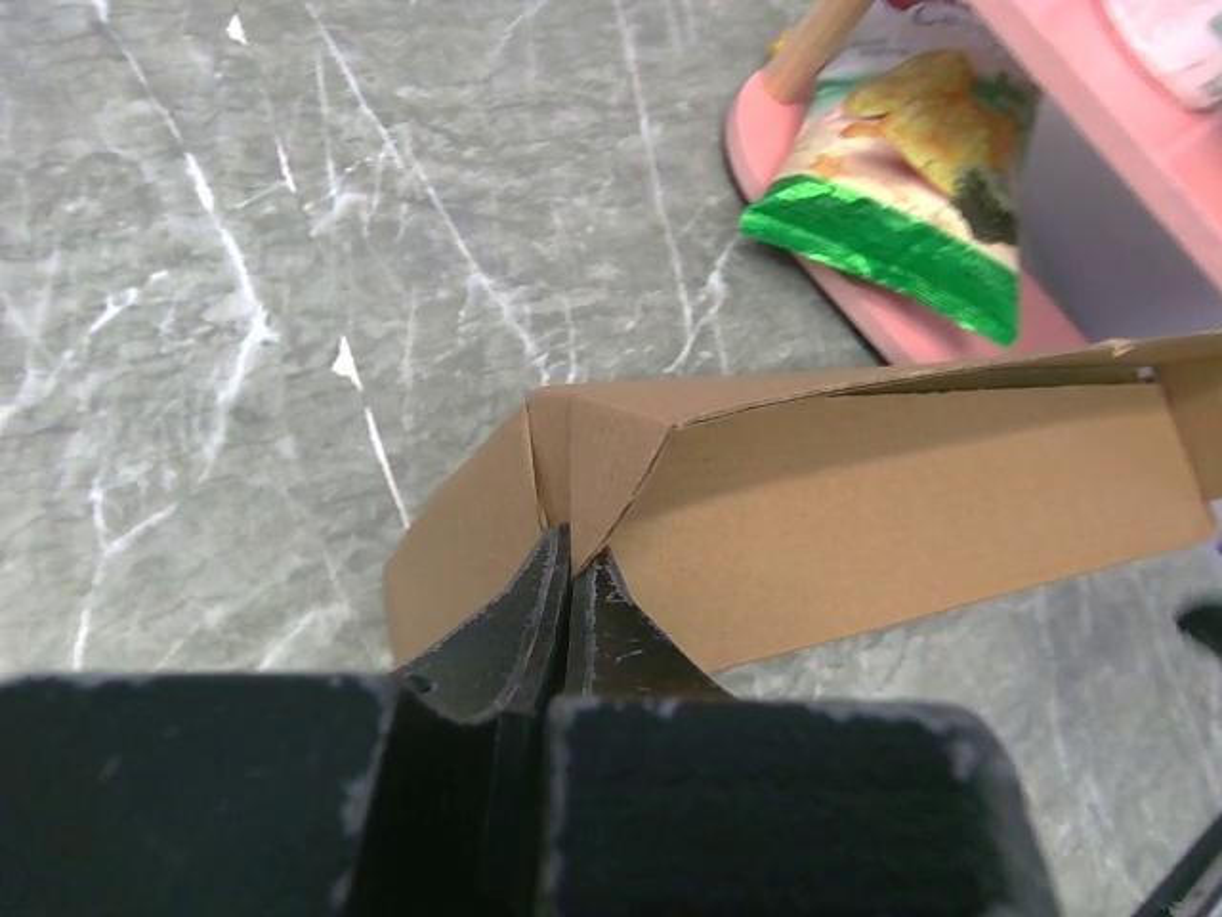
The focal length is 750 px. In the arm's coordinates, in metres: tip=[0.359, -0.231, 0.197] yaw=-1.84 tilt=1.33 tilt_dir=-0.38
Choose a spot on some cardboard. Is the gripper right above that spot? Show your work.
Cardboard: pixel (778, 514)
Where the gripper would land: (578, 552)
Error right in the picture: about 0.060 m
Error up in the picture: about 0.023 m
Picture right, in the arm's axes = (cos(yaw), sin(yaw)) = (cos(-1.84), sin(-1.84)) = (-0.266, -0.964)
Picture up, in the arm's axes = (-sin(yaw), cos(yaw)) = (0.964, -0.266)
Move = error right * picture right + error up * picture up = 0.060 * (-0.266, -0.964) + 0.023 * (0.964, -0.266) = (0.006, -0.064) m
Target = tip + move = (0.359, -0.231) + (0.006, -0.064) = (0.365, -0.295) m
Distance to move = sqrt(0.006^2 + (-0.064)^2) = 0.064 m
Lined up (within 0.02 m)? 0.064 >= 0.02, so no
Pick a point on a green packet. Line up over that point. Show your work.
Green packet: pixel (892, 190)
Where the gripper would land: (578, 552)
Error right in the picture: about 0.225 m
Error up in the picture: about 0.277 m
Picture right, in the arm's axes = (cos(yaw), sin(yaw)) = (cos(-1.84), sin(-1.84)) = (-0.266, -0.964)
Picture up, in the arm's axes = (-sin(yaw), cos(yaw)) = (0.964, -0.266)
Move = error right * picture right + error up * picture up = 0.225 * (-0.266, -0.964) + 0.277 * (0.964, -0.266) = (0.207, -0.291) m
Target = tip + move = (0.359, -0.231) + (0.207, -0.291) = (0.566, -0.522) m
Distance to move = sqrt(0.207^2 + (-0.291)^2) = 0.357 m
Lined up already (within 0.02 m)? 0.357 >= 0.02, so no
